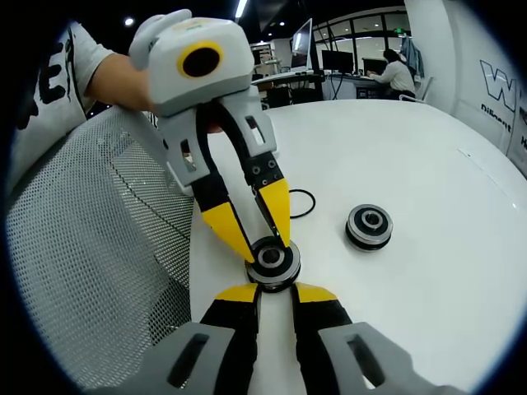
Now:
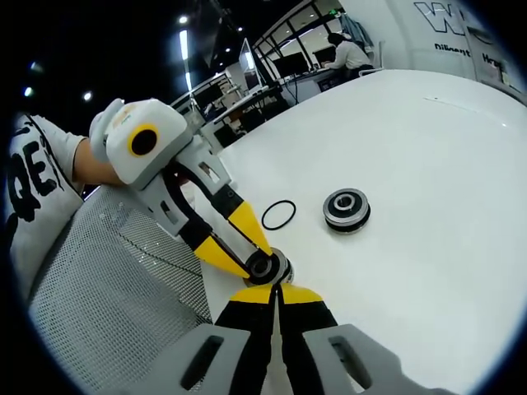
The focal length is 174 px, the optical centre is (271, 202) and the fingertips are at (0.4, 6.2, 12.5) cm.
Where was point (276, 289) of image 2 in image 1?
[286, 287]
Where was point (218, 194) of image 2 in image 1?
[257, 159]
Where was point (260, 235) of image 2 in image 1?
[286, 222]
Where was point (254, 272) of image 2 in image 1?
[261, 260]
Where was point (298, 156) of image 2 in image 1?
[328, 151]
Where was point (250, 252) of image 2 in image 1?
[262, 235]
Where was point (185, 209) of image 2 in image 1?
[208, 160]
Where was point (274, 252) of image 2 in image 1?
[290, 245]
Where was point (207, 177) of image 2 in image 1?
[250, 134]
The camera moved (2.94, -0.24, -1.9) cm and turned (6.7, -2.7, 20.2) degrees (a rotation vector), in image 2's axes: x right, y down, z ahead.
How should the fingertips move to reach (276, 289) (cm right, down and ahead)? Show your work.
In image 1: (286, 287)
Lens distortion: too large to triangulate
Depth ≈ 10.3 cm
Right of the camera ≈ 0.3 cm
Down from the camera ≈ 5.7 cm
From the fingertips = (right, down, depth) − fingertips = (0.3, 5.7, 10.3) − (0.4, 6.2, 12.5) = (-0.1, -0.5, -2.2) cm
Between the fingers? yes
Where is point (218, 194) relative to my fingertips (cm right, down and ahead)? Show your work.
In image 1: (257, 159)
Lens distortion: small
Corrected for the turn = (257, 159) rotated by (-6.7, 2.7, -20.2) degrees = (255, 186)
Shift in x = 255 − 218 = 37 px
Pixels from centre = 255 − 271 = -16 px
Depth = (focal length × move right − pixels from centre × move ahead) ÷ shift = (174 × 2.94 − (-16) × (-1.9)) ÷ 37 = (511.56 − 30.4) ÷ 37 = 481.16 ÷ 37 = 13.0 cm
Right of the camera = (x − centre x) × depth ÷ focal length = (218 − 271) × 13.0 ÷ 174 = -4.0 cm
Down from the camera = (y − centre y) × depth ÷ focal length = (194 − 202) × 13.0 ÷ 174 = -0.6 cm
From the fingertips = (right, down, depth) − fingertips = (-4.0, -0.6, 13.0) − (0.4, 6.2, 12.5) = (-4.4, -6.8, 0.5) cm
Between the fingers? no
